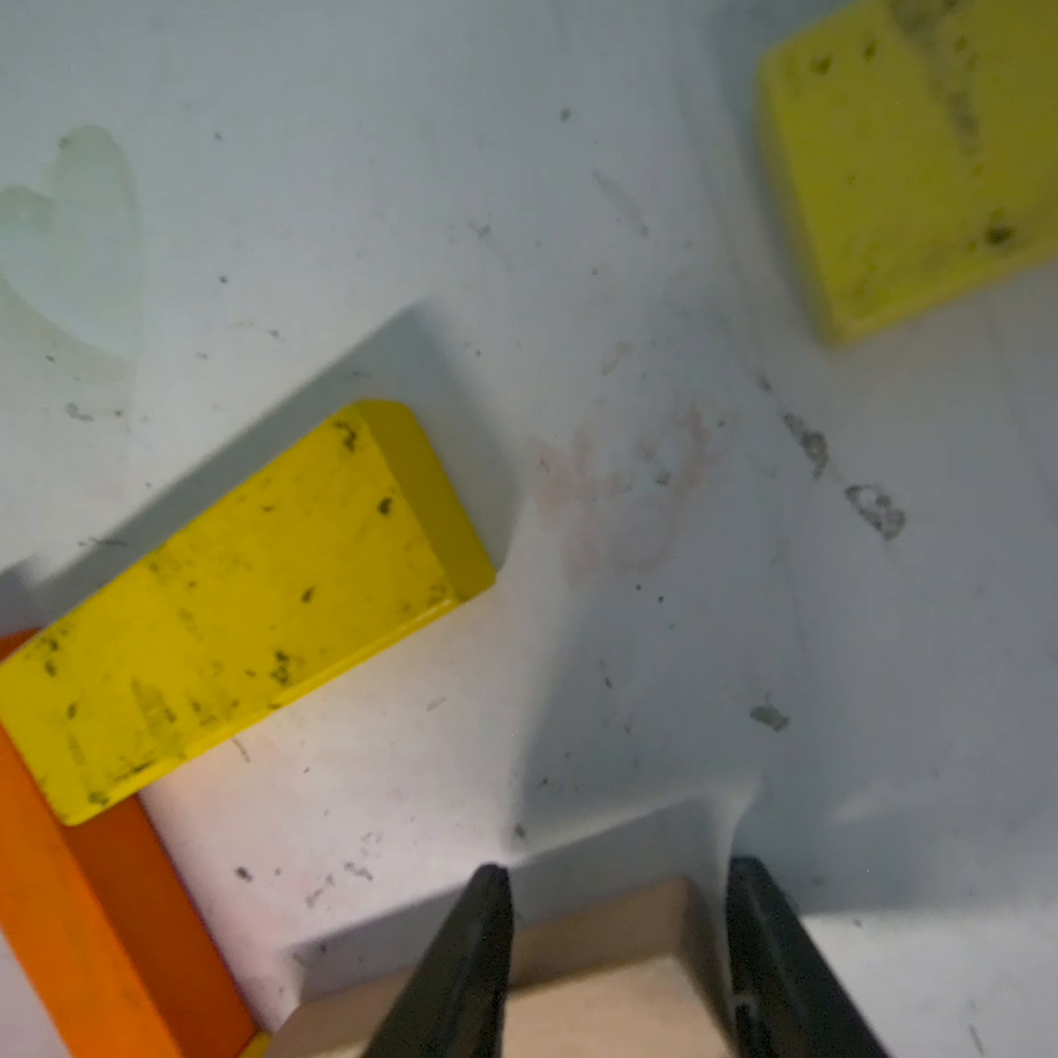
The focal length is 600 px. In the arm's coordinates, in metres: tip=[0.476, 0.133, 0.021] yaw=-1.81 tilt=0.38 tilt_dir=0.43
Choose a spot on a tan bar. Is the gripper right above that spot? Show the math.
Tan bar: pixel (599, 972)
Going straight down, the gripper lands at: (613, 864)
Offset right in the picture ≈ 0.002 m
Offset up in the picture ≈ -0.007 m
Picture right, in the arm's axes = (cos(yaw), sin(yaw)) = (cos(-1.81), sin(-1.81)) = (-0.237, -0.972)
Picture up, in the arm's axes = (-sin(yaw), cos(yaw)) = (0.972, -0.237)
Move = offset right * picture right + offset up * picture up = 0.002 * (-0.237, -0.972) + (-0.007) * (0.972, -0.237) = (-0.007, 0.000) m
Goal = tip + move = (0.476, 0.133) + (-0.007, 0.000) = (0.469, 0.133) m
Distance to move = sqrt((-0.007)^2 + 0.000^2) = 0.007 m
Lined up (within 0.02 m)? 0.007 < 0.02, so yes
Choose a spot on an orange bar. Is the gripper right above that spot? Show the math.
Orange bar: pixel (51, 852)
Going straight down, the gripper lands at: (613, 864)
Offset right in the picture ≈ -0.101 m
Offset up in the picture ≈ -0.004 m
Picture right, in the arm's axes = (cos(yaw), sin(yaw)) = (cos(-1.81), sin(-1.81)) = (-0.237, -0.972)
Picture up, in the arm's axes = (-sin(yaw), cos(yaw)) = (0.972, -0.237)
Move = offset right * picture right + offset up * picture up = -0.101 * (-0.237, -0.972) + (-0.004) * (0.972, -0.237) = (0.020, 0.099) m
Goal = tip + move = (0.476, 0.133) + (0.020, 0.099) = (0.496, 0.232) m
Distance to move = sqrt(0.020^2 + 0.099^2) = 0.101 m
Lined up (within 0.02 m)? 0.101 >= 0.02, so no
